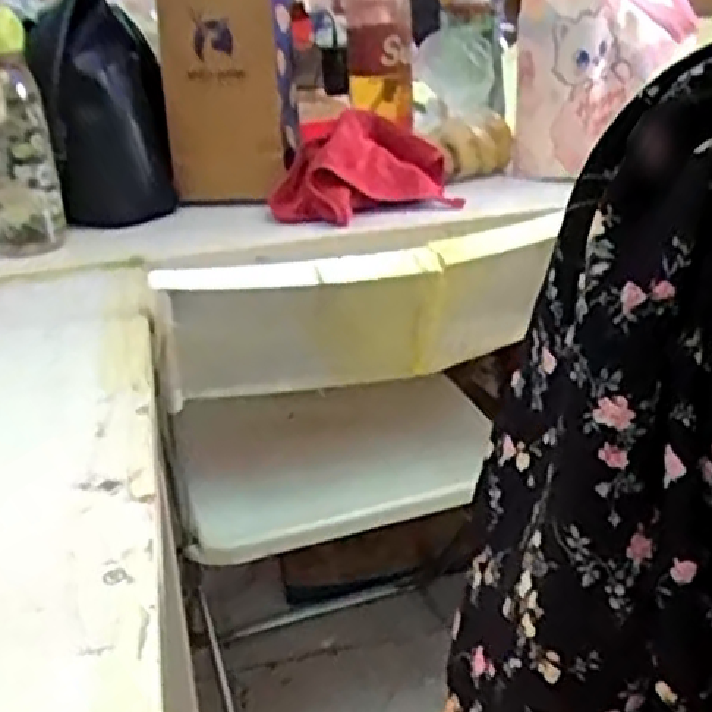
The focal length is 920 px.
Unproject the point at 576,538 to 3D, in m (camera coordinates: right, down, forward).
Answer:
(0.058, 0.048, 0.245)

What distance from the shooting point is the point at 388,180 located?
38.28 inches

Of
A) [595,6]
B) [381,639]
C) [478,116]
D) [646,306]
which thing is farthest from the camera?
[381,639]

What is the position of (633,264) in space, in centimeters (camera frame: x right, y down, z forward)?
(7.1, -2.3, 23.8)

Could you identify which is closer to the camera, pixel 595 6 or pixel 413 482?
pixel 595 6

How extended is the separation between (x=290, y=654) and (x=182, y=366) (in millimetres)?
815

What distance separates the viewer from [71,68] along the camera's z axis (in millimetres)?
905

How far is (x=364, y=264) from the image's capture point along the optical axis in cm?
74.9

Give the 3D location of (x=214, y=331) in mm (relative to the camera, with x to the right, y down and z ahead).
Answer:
(-119, -20, 772)

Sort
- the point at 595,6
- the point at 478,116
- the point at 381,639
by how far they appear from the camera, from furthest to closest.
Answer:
the point at 381,639 → the point at 478,116 → the point at 595,6

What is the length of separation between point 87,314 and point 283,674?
824 mm

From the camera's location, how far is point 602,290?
0.782 ft

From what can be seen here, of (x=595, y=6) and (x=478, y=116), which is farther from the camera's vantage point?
(x=478, y=116)

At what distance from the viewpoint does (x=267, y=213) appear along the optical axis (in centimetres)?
95.6

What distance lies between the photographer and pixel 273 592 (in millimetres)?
1551

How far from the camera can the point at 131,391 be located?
0.60 meters

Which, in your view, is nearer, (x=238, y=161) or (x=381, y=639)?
(x=238, y=161)

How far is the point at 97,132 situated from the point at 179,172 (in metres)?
0.09

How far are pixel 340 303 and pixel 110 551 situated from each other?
423mm

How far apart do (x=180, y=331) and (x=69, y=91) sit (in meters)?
0.32

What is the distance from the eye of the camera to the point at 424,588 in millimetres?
1547

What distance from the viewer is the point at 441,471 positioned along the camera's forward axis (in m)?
1.07

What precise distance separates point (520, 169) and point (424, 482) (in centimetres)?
37.8
